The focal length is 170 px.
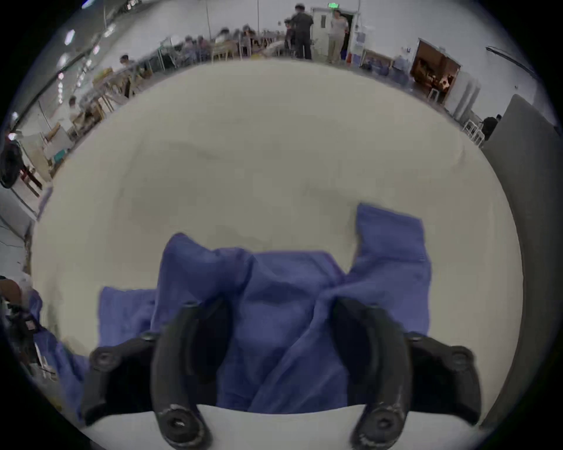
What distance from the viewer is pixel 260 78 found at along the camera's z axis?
378mm

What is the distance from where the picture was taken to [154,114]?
38.4cm

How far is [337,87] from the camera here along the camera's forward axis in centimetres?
36.5

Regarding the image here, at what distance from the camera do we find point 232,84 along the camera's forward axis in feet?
1.249

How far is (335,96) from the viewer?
0.356 metres

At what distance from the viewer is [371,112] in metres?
0.345

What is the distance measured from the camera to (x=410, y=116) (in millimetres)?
342

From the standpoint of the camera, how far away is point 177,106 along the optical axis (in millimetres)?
382
